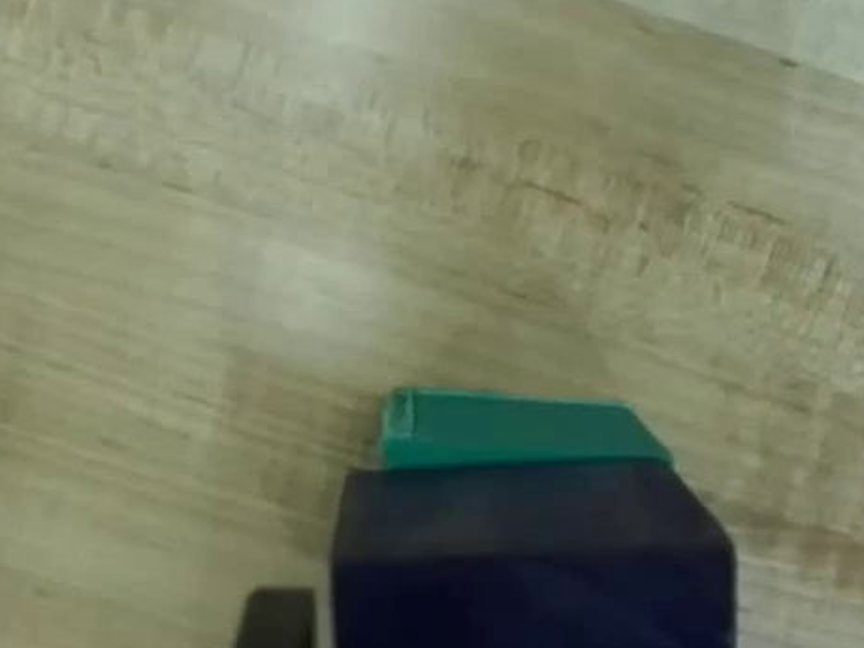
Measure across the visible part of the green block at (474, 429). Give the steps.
True size ~ 4.6 cm
Endpoints: (381, 429), (648, 429)
Size in the image = 648 - 381 = 267 px
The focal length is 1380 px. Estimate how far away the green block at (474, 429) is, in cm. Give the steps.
Distance from the camera = focal length * true size / size in the image = 1380 * 4.6 / 267 = 23.8 cm
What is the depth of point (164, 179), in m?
0.248
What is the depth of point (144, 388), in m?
0.256
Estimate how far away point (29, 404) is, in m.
0.256
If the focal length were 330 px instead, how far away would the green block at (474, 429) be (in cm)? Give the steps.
Distance from the camera = focal length * true size / size in the image = 330 * 4.6 / 267 = 5.7 cm
